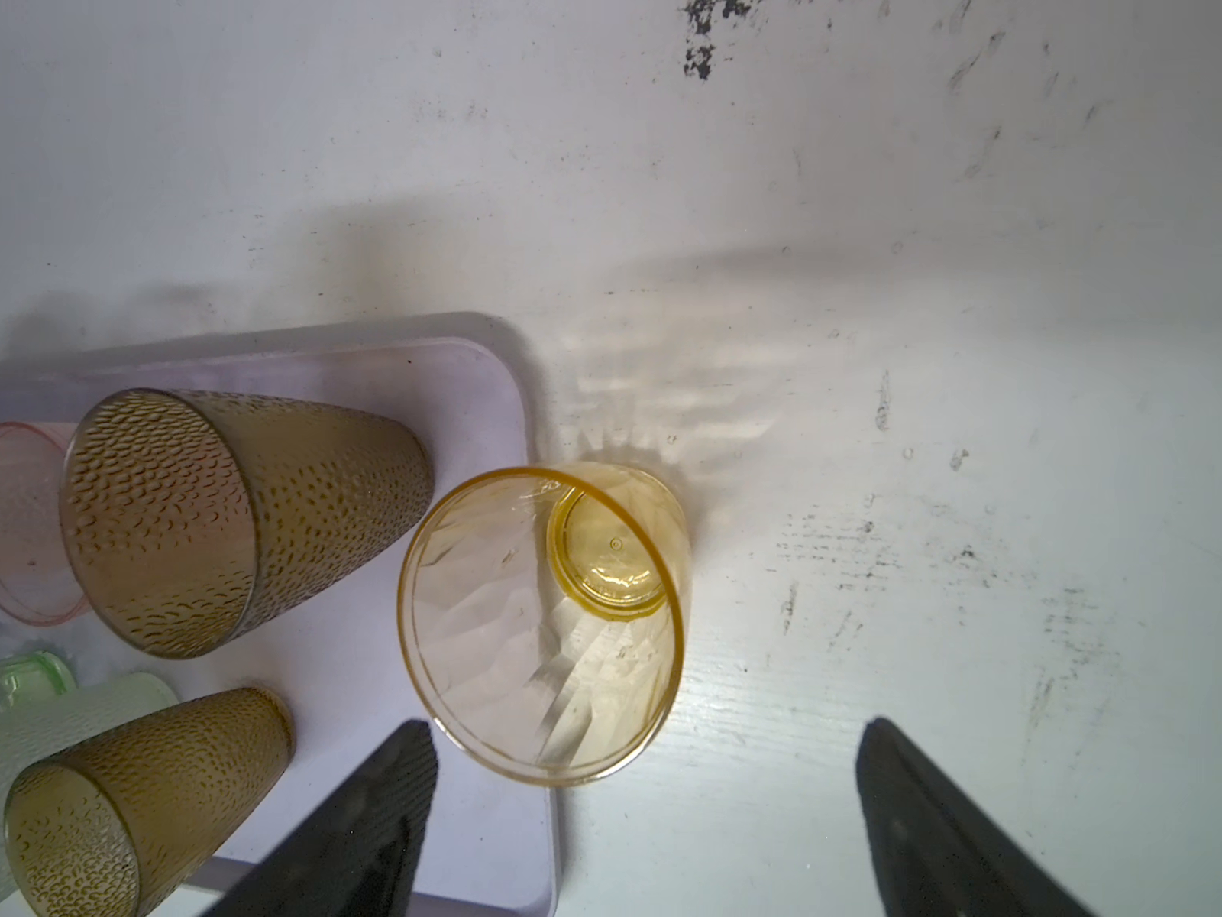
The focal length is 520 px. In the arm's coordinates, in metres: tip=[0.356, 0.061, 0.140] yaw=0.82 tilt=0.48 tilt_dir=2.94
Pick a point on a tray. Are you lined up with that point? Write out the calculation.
Tray: pixel (326, 654)
Spot straight below the gripper: (680, 654)
Gap right in the picture ≈ -0.202 m
Gap up in the picture ≈ -0.057 m
Picture right, in the arm's axes = (cos(yaw), sin(yaw)) = (cos(0.82), sin(0.82)) = (0.682, 0.731)
Picture up, in the arm's axes = (-sin(yaw), cos(yaw)) = (-0.731, 0.682)
Move = gap right × picture right + gap up × picture up = -0.202 × (0.682, 0.731) + (-0.057) × (-0.731, 0.682) = (-0.096, -0.187) m
New position = tip + move = (0.356, 0.061) + (-0.096, -0.187) = (0.260, -0.126) m
Distance to move = √((-0.096)² + (-0.187)²) = 0.210 m
Lined up (within 0.02 m)? 0.210 ≥ 0.02, so no
